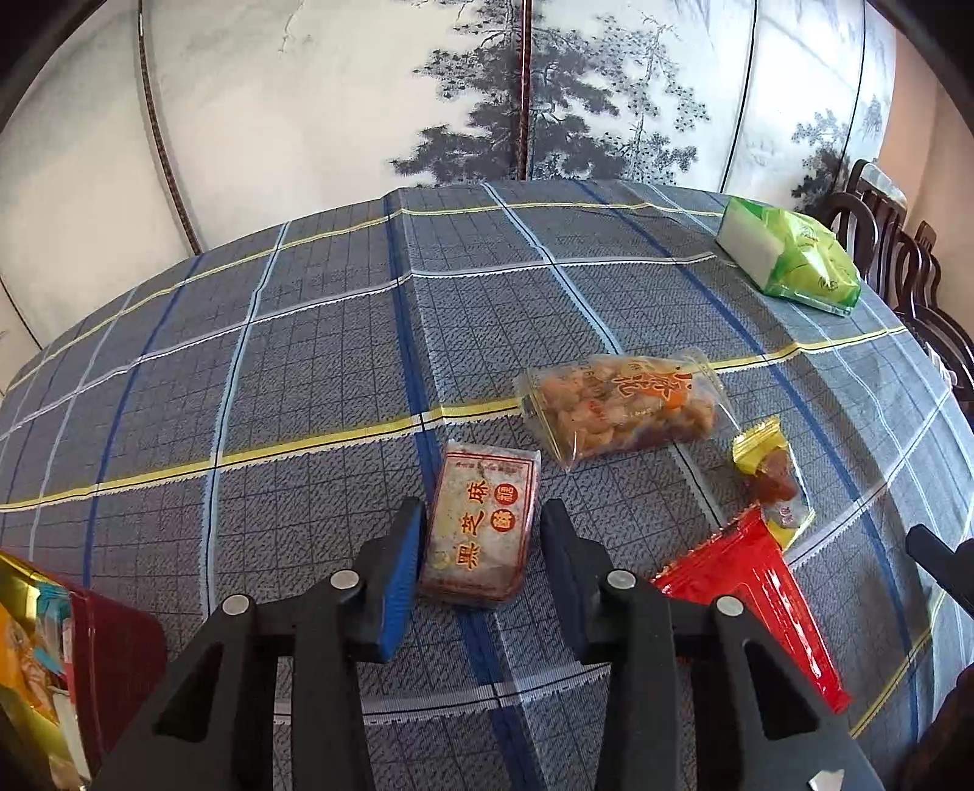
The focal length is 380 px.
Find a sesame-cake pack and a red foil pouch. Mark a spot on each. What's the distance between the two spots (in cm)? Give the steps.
Sesame-cake pack: pixel (481, 530), depth ≈ 10.8 cm
Red foil pouch: pixel (761, 597), depth ≈ 9.5 cm
Difference across the image ≈ 10.6 cm
Depth difference = 10.8 - 9.5 = 1.3 cm
Straight-line distance = √(difference across the image² + depth difference²) = √(10.6² + 1.3²) = 10.7 cm
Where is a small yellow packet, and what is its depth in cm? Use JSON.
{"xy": [774, 481], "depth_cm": 11.5}
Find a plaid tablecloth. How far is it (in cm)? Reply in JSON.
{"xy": [305, 341], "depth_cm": 19.3}
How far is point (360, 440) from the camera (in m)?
0.154
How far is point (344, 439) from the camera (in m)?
0.154
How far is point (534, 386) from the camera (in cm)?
15.9
